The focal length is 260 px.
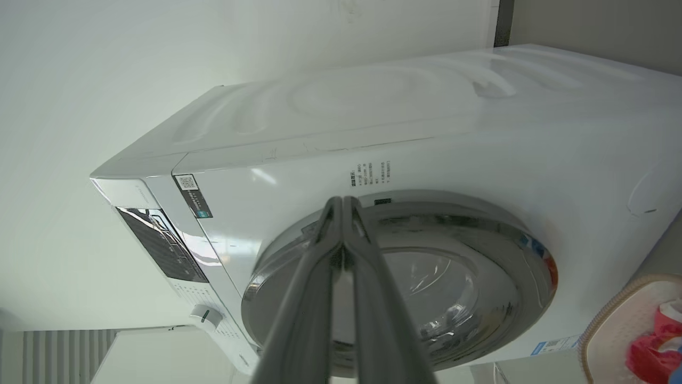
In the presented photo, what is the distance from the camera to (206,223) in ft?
1.113

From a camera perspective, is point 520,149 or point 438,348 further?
point 438,348

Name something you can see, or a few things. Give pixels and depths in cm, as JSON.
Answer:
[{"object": "door", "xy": [479, 240], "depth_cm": 31.0}]

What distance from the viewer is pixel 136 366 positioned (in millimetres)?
1492

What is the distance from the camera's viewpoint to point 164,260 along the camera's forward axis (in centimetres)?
39.0

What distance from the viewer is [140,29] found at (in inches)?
29.29

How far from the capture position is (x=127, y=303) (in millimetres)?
1525

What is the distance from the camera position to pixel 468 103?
36.6cm

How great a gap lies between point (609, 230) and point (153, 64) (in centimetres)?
115.3

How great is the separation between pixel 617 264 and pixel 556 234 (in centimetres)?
17.9

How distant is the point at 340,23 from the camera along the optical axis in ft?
2.407

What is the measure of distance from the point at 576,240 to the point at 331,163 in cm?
39.4

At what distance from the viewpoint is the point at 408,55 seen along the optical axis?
78.4cm

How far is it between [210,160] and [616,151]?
490 mm

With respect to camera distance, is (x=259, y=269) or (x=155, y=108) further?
(x=155, y=108)

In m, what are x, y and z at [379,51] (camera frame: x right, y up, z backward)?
(0.122, 0.407, -0.776)

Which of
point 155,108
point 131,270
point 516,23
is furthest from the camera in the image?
point 131,270

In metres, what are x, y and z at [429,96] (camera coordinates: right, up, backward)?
(0.144, 0.147, -0.416)
